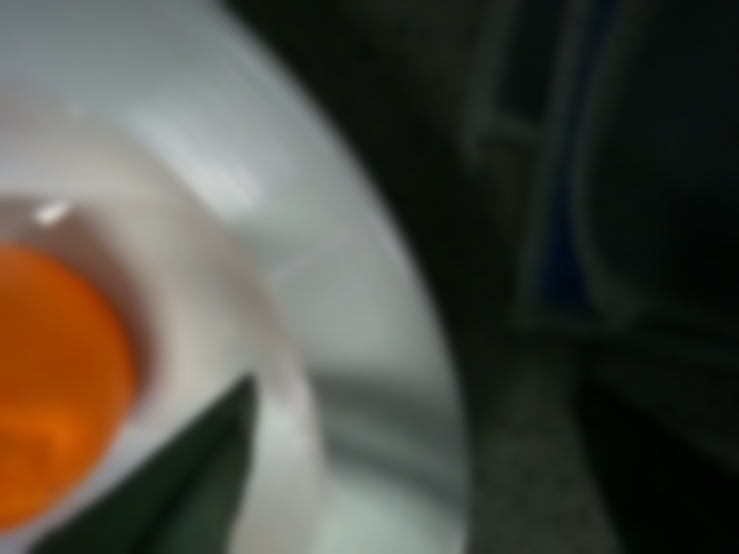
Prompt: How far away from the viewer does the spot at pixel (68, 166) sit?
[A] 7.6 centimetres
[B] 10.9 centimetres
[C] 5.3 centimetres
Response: B

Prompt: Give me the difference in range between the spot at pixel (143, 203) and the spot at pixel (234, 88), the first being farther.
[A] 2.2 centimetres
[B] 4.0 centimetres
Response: B

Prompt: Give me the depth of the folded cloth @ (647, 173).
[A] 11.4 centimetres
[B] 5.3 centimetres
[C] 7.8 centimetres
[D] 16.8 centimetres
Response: C

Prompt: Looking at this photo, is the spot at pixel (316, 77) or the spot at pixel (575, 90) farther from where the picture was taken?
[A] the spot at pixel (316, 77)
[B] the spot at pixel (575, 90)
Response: A

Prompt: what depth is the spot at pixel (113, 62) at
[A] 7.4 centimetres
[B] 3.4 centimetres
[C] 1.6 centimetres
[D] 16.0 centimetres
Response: A

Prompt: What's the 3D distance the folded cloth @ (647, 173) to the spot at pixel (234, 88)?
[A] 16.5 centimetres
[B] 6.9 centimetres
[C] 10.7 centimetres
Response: B

